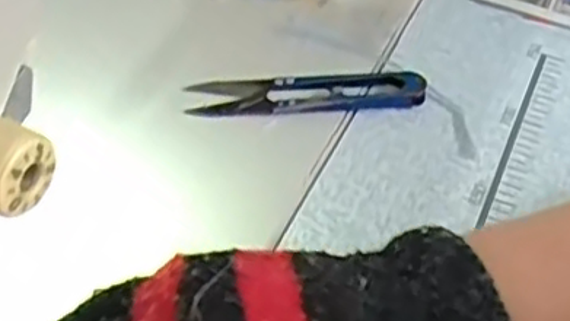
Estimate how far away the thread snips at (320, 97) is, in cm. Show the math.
Endpoints: (185, 91), (426, 79)
Real size ~ 10.8 cm
Size in pixels = sqrt((426 - 185)**2 + (91 - 79)**2) = 241 px
Focal length ~ 830 px
Distance = focal length * real size / size in pixels = 830 * 10.8 / 241 = 37.2 cm
